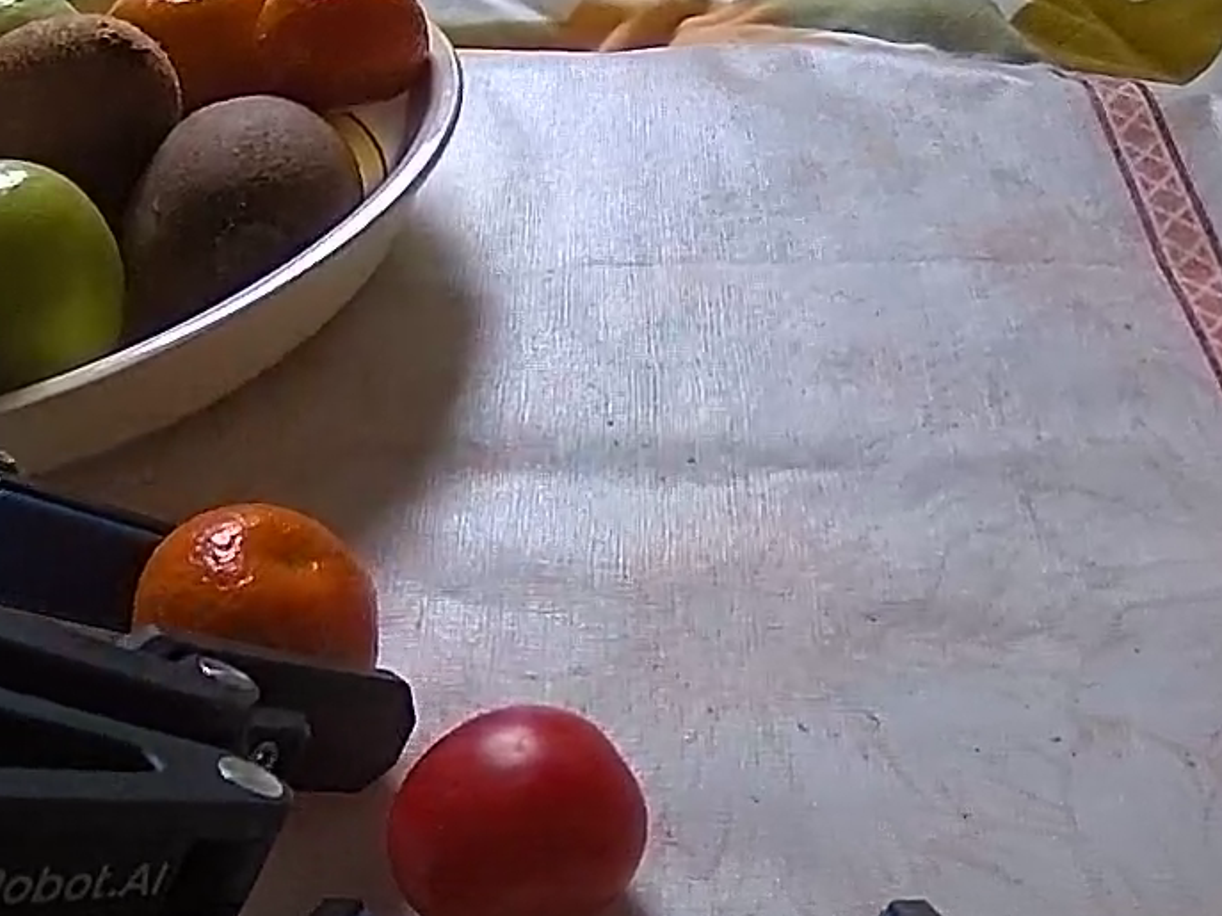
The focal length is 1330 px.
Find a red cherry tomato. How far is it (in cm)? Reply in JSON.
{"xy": [522, 824], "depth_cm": 16.3}
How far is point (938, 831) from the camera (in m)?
0.19
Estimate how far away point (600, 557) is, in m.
0.22
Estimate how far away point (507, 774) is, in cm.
16.5
